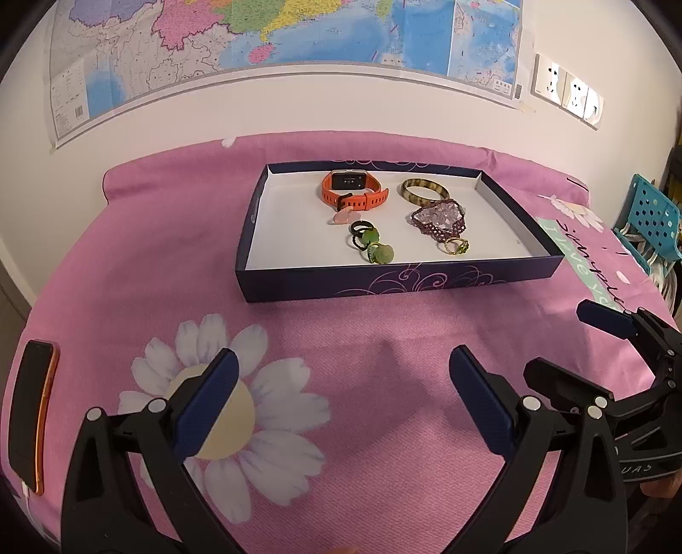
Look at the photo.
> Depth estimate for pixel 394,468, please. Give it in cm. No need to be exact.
11 cm
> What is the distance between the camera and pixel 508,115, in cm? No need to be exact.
33 cm
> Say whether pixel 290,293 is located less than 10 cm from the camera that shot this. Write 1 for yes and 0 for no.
0
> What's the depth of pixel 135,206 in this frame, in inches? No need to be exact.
11 in
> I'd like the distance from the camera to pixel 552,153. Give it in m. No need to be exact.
0.38 m
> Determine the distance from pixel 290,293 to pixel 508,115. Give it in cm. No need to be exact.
47 cm
